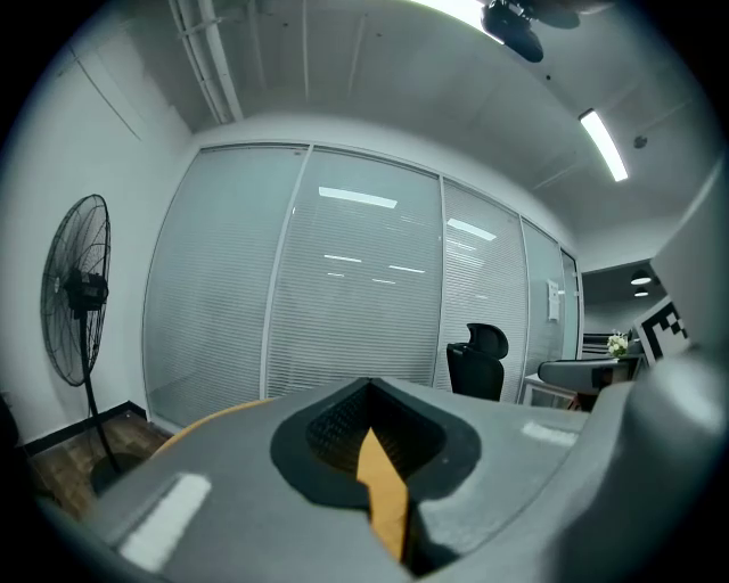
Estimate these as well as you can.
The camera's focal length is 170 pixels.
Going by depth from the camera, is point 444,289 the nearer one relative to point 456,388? No
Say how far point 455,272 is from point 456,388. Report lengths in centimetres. Point 455,272 and point 456,388 are 77.5cm apart.
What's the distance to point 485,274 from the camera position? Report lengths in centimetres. In camera coordinates, point 485,274 has a depth of 120.8cm.
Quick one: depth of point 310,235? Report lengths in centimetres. The camera depth at point 310,235 is 98.6cm.
